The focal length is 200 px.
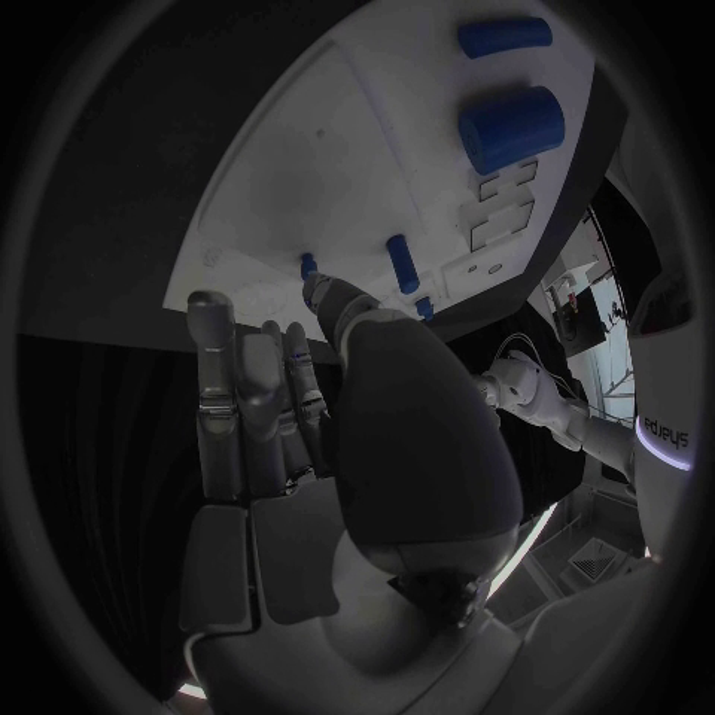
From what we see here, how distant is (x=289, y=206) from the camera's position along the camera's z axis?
0.099 meters

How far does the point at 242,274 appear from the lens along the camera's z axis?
15.1 cm

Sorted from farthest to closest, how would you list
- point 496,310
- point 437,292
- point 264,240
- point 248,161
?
point 496,310 > point 437,292 > point 264,240 > point 248,161

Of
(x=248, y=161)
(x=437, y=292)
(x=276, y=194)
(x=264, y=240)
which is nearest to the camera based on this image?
(x=248, y=161)

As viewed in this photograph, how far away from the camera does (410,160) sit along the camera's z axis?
99 millimetres

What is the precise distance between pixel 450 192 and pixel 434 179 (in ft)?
0.074

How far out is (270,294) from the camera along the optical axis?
0.187 meters

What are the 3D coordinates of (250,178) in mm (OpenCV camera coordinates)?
(-49, -70, 76)

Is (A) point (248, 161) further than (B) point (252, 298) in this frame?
No

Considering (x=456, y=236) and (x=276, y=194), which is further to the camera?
(x=456, y=236)

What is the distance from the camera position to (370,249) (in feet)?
0.507

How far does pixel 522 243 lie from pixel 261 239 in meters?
0.300

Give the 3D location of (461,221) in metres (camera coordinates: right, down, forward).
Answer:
(0.101, -0.100, 0.154)

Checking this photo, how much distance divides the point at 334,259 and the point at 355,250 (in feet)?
0.058

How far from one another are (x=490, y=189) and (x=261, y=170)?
155 mm

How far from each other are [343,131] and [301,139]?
1.9 centimetres

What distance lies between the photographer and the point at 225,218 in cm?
8.9

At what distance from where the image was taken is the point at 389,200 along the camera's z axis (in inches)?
4.48

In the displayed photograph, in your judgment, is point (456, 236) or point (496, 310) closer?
point (456, 236)

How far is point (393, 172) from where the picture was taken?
0.096 metres

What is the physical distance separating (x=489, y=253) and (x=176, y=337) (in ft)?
1.322

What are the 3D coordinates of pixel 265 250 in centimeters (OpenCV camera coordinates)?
(-5.8, -5.7, 12.2)

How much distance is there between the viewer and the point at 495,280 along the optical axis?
28.6cm
